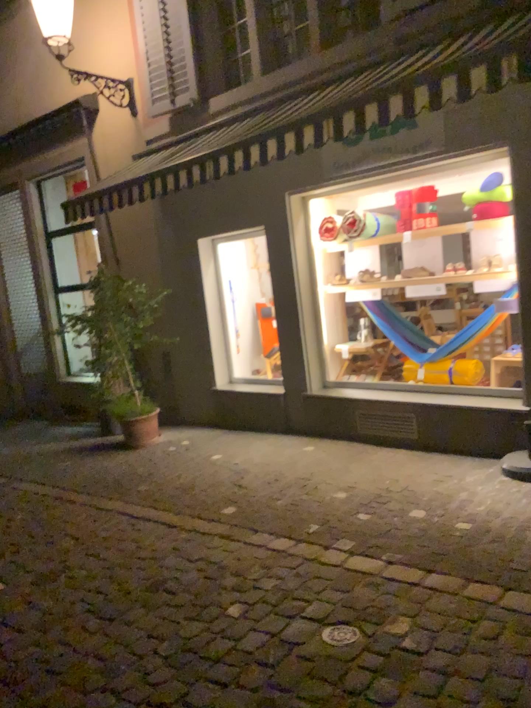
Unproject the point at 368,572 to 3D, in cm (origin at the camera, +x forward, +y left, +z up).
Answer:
(320, -56, -122)

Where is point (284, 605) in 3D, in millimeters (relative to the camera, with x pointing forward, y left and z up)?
(2977, -104, -1302)

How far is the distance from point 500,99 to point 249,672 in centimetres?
400

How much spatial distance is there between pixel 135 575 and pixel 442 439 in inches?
108

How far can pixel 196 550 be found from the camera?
376 centimetres

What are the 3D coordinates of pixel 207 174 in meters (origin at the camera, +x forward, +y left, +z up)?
(4.80, 0.46, 1.39)

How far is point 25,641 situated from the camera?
2.95 m

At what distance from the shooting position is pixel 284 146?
13.6ft

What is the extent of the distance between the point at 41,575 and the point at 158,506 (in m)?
1.10

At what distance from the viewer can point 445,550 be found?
3311 millimetres

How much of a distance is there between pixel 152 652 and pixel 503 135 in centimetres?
406

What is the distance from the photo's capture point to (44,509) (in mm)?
4941

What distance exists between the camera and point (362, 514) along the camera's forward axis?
155 inches

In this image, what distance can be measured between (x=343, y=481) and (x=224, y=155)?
2685 millimetres

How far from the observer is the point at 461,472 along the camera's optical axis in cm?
436

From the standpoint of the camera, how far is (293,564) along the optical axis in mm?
3408

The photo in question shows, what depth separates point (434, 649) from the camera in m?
2.50
